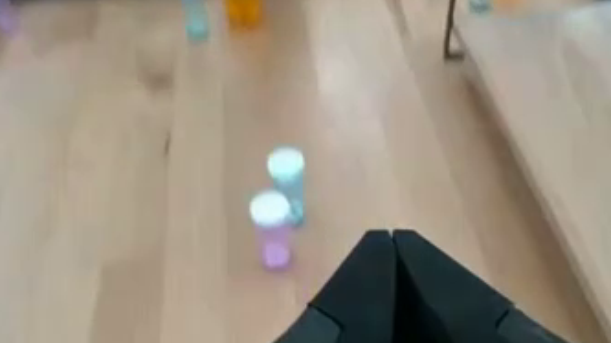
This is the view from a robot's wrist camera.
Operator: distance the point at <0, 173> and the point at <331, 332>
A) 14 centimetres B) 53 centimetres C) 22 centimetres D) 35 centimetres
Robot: B
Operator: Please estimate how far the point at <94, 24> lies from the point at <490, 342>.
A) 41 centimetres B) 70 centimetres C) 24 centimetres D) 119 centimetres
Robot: B
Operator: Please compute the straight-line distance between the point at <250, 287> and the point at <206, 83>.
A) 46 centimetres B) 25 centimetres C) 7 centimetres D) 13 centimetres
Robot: B
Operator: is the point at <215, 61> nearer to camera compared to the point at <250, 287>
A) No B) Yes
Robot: A
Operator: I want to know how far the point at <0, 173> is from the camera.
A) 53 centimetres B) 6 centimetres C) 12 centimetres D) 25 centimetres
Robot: A
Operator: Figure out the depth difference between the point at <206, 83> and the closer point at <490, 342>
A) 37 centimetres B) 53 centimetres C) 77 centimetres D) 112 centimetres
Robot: B
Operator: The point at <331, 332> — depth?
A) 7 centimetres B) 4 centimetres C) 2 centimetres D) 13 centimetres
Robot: A
